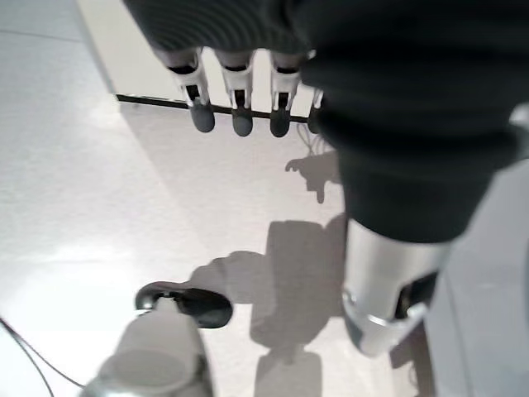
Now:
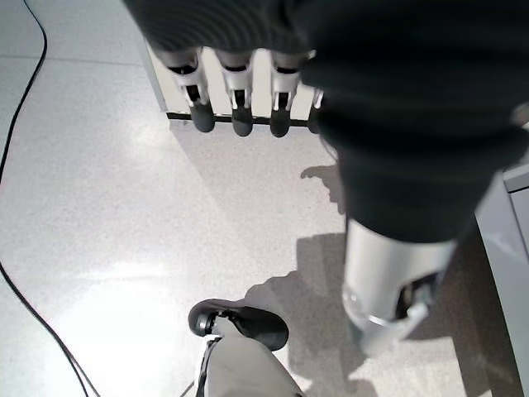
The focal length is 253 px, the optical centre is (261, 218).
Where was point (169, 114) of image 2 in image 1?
[118, 96]
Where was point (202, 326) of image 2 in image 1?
[147, 306]
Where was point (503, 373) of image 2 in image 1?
[419, 344]
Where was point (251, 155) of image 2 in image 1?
[204, 143]
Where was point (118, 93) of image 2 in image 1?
[64, 70]
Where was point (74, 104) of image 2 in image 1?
[15, 80]
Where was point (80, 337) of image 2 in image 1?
[20, 319]
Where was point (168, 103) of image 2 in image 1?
[116, 84]
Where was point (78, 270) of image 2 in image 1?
[18, 253]
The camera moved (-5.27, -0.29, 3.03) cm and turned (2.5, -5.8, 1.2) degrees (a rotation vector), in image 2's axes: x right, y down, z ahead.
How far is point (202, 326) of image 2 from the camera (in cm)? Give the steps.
Same point in image 1: (147, 306)
Lens distortion: small
Without the rotation = (147, 306) rotated by (-2.5, 5.8, -1.2) degrees = (177, 317)
Parallax in x = 177 - 202 = -25 px
Pixels from centre = 177 - 261 = -84 px
Depth = (focal length * move right - pixels from centre * move ahead) / parallax = (253 * (-5.27) - (-84) * 3.03) / (-25) = (-1333.31 - (-254.52)) / (-25) = -1078.79 / (-25) = 43.2 cm
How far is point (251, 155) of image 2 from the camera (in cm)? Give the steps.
Same point in image 1: (204, 143)
Lens distortion: small
Without the rotation = (204, 143) rotated by (-2.5, 5.8, -1.2) degrees = (230, 157)
Parallax in x = 230 - 251 = -21 px
Pixels from centre = 230 - 261 = -31 px
Depth = (focal length * move right - pixels from centre * move ahead) / parallax = (253 * (-5.27) - (-31) * 3.03) / (-21) = (-1333.31 - (-93.93)) / (-21) = -1239.38 / (-21) = 59.0 cm
